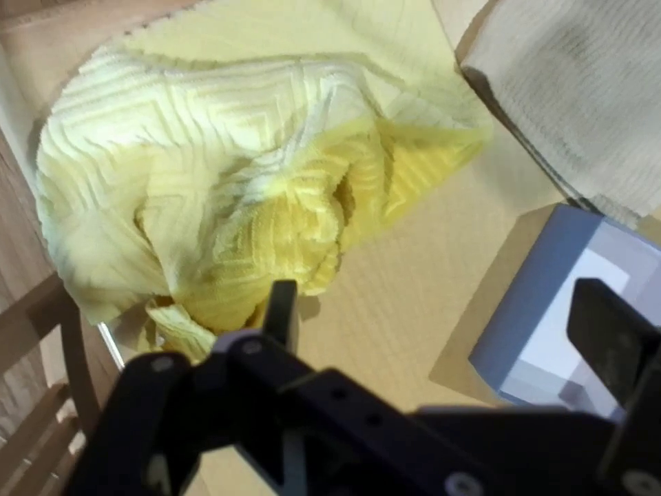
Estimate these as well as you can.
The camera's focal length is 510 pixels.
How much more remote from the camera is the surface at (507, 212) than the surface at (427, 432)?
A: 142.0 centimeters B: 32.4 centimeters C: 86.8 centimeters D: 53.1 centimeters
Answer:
B
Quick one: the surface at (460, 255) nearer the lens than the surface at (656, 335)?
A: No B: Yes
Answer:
A
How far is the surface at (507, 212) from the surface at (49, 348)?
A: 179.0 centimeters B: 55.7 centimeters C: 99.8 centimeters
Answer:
B
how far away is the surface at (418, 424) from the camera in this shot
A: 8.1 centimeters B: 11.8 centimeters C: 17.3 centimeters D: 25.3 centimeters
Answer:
A
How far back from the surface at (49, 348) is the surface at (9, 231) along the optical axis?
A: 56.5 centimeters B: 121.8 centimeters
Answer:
A
